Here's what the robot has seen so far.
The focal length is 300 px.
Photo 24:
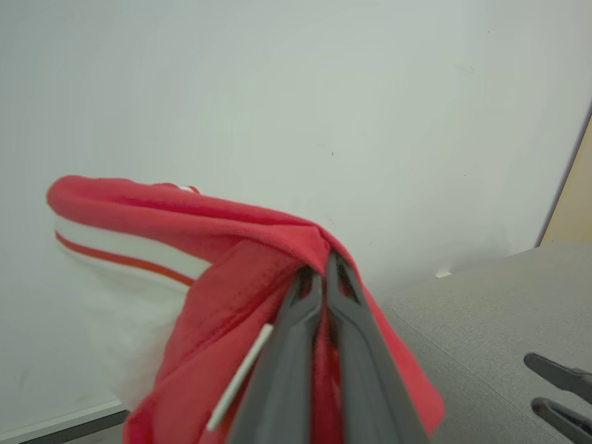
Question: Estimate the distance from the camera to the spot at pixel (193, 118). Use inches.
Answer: 20.8 inches

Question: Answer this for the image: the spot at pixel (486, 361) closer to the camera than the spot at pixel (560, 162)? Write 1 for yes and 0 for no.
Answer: 1

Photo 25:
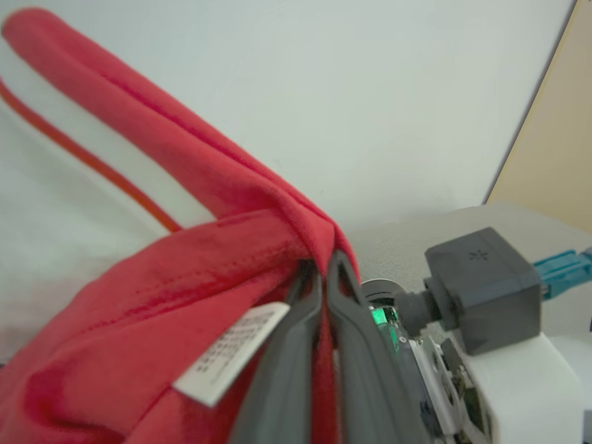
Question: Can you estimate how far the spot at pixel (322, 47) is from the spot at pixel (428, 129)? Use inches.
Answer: 21.6 inches

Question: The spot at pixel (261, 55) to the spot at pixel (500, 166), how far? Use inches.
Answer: 58.2 inches

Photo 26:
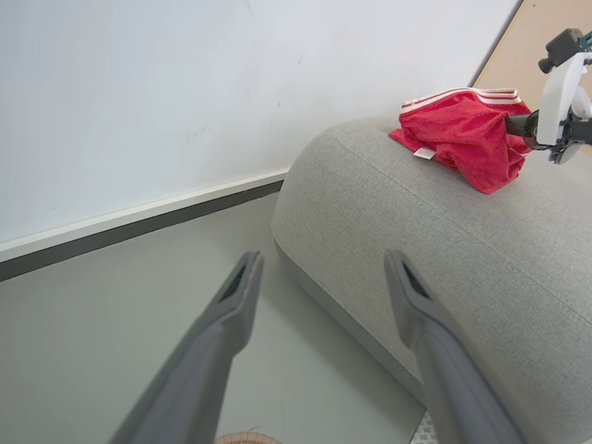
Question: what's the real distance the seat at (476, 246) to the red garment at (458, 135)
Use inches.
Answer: 5.5 inches

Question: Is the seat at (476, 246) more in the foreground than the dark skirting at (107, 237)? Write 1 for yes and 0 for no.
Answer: 1

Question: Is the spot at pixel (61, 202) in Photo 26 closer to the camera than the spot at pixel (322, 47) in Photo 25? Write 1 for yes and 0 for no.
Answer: 1

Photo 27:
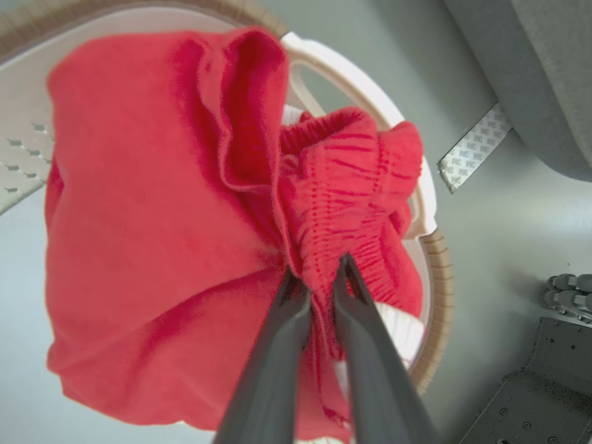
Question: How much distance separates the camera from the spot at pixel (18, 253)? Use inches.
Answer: 7.0 inches

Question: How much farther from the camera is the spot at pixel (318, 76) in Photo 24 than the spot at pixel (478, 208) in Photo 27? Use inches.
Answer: 9.2 inches

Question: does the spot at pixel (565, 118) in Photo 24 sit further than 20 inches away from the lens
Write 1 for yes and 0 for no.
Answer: 1

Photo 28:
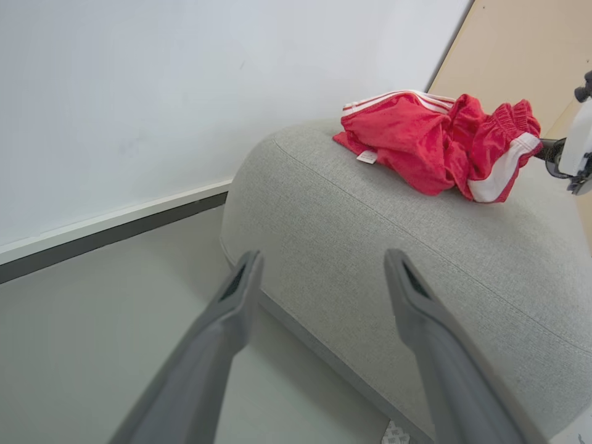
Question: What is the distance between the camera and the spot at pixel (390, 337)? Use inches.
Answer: 14.3 inches

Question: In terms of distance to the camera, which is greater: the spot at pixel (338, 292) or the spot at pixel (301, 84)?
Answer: The spot at pixel (301, 84)

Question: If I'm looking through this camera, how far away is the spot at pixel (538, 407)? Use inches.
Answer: 11.4 inches

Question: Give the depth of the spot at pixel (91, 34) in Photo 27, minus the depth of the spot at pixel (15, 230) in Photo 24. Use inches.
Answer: -12.8 inches

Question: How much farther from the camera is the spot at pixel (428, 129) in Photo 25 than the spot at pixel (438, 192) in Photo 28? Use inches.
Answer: 26.9 inches

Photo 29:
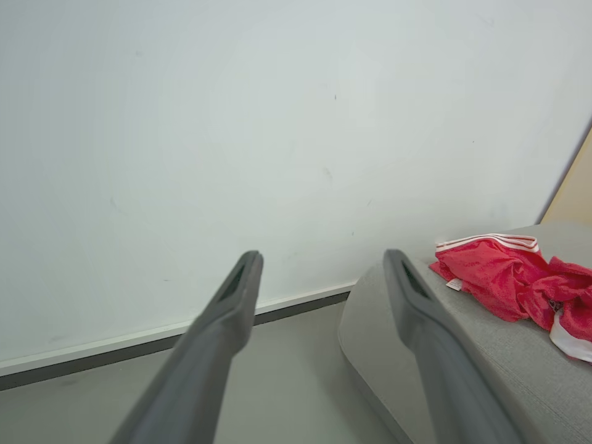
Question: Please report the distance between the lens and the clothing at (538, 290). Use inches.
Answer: 16.2 inches

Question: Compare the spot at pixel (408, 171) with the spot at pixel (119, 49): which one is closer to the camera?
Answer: The spot at pixel (119, 49)

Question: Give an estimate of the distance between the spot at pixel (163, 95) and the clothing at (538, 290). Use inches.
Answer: 25.5 inches

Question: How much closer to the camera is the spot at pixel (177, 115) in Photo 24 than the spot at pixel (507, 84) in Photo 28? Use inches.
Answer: 30.3 inches

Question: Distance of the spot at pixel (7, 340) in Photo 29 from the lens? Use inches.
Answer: 21.4 inches

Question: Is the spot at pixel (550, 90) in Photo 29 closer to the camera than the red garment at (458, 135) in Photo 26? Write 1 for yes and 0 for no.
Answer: 0

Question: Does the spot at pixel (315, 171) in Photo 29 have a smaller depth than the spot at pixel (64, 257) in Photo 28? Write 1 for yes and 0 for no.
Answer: 0

